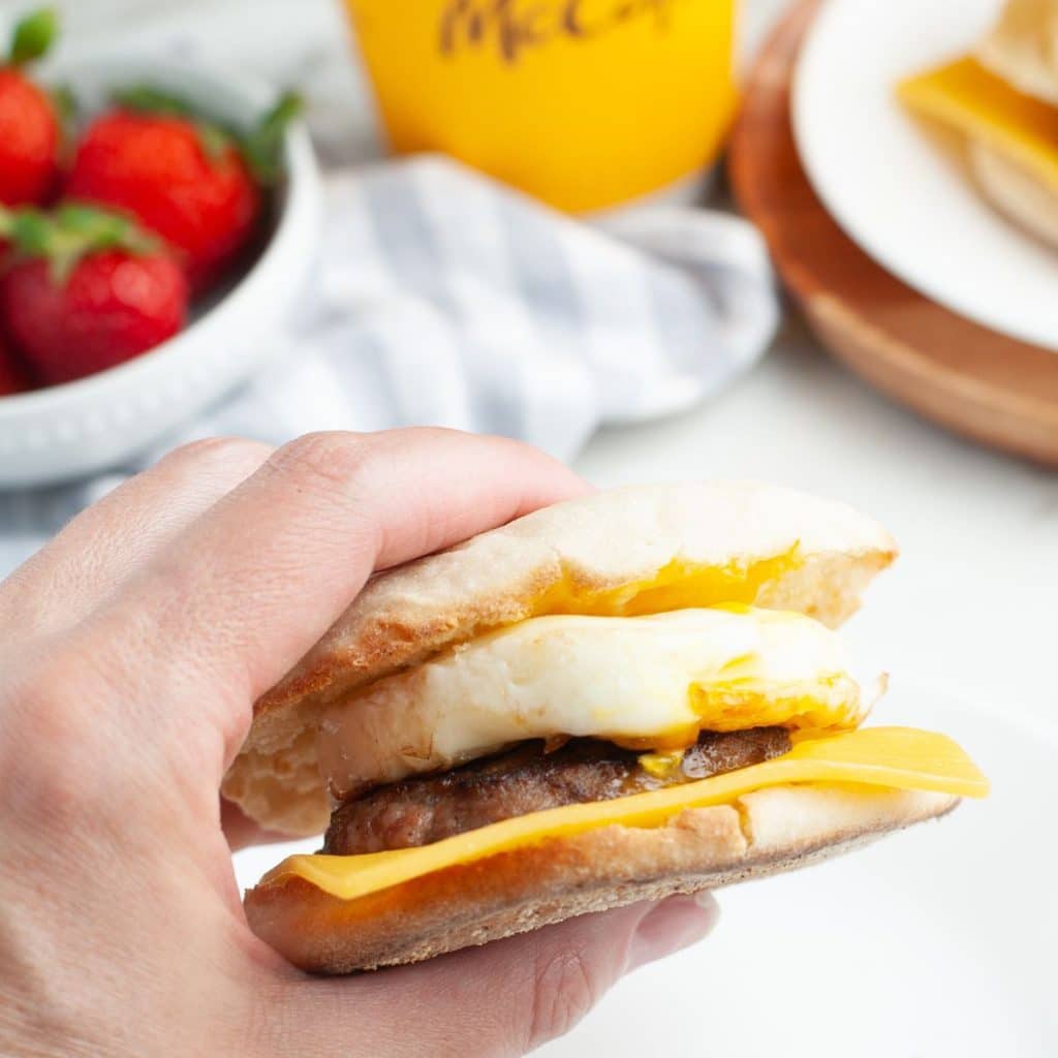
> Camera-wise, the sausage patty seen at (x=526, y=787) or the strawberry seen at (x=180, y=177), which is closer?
The sausage patty.
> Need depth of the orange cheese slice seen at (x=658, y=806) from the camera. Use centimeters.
26.7 cm.
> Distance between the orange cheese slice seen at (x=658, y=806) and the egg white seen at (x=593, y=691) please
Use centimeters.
1.9 cm.
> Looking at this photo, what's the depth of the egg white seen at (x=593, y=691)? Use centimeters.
27.8 cm.
